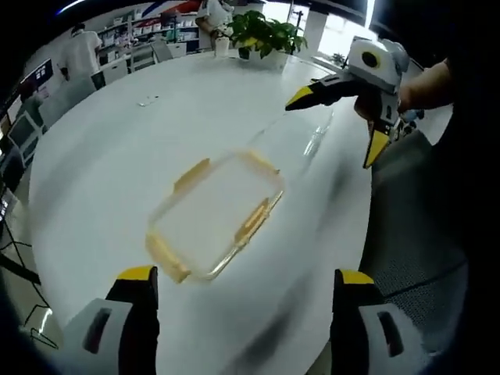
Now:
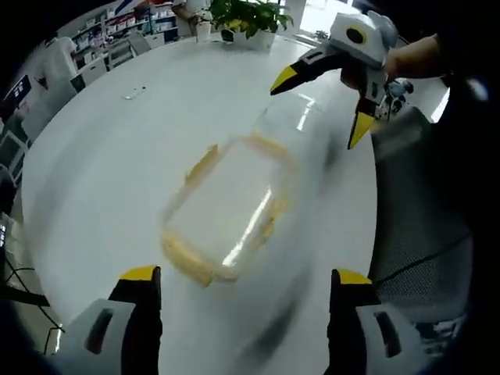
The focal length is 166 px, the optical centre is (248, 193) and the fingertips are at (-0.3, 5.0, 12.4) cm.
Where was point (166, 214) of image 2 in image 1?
[154, 216]
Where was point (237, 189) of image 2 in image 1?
[224, 200]
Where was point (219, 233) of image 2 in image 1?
[202, 240]
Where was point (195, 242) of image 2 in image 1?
[177, 244]
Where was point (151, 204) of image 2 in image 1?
[143, 205]
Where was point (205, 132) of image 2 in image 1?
[209, 145]
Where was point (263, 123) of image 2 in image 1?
[259, 142]
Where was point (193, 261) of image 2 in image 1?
[172, 259]
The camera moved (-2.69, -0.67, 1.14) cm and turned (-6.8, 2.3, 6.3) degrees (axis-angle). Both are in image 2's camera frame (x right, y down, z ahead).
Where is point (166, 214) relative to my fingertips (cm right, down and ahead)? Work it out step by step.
In image 1: (154, 216)
Lens distortion: too large to triangulate
Estimated depth ≈ 17.7 cm
Right of the camera ≈ -9.5 cm
Down from the camera ≈ 2.5 cm
From the fingertips = (right, down, depth) - fingertips = (-9.5, 2.5, 17.7) - (-0.3, 5.0, 12.4) = (-9.2, -2.5, 5.3) cm
Would closing now pinch that exact spot? no
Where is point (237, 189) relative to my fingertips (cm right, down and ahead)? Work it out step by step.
In image 1: (224, 200)
Lens distortion: small
With the camera's turn undone = (224, 200) rotated by (6.8, -2.3, -6.3) degrees = (217, 183)
Parallax in x = 217 - 237 = -20 px
Pixels from centre = 217 - 248 = -31 px
Depth = (focal length × move right - pixels from centre × move ahead) / parallax = (166 × (-2.69) - (-31) × 1.14) / (-20) = (-446.54 - (-35.34)) / (-20) = -411.2 / (-20) = 20.6 cm
Right of the camera = (x - centre x) × depth / focal length = (237 - 248) × 20.6 / 166 = -1.4 cm
Down from the camera = (y - centre y) × depth / focal length = (189 - 193) × 20.6 / 166 = -0.5 cm
From the fingertips = (right, down, depth) - fingertips = (-1.4, -0.5, 20.6) - (-0.3, 5.0, 12.4) = (-1.1, -5.5, 8.2) cm
Would closing now pinch that exact spot? no
